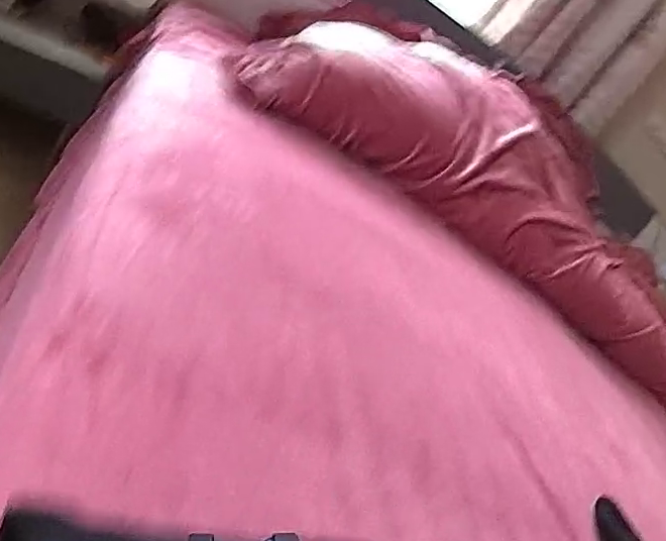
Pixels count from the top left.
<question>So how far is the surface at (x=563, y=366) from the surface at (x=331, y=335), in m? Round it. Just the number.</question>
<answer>0.7</answer>
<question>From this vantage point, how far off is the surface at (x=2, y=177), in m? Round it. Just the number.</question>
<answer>1.3</answer>
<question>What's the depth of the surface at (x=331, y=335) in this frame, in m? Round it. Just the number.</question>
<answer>0.6</answer>
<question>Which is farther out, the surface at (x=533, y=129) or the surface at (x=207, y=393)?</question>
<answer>surface at (x=533, y=129)</answer>
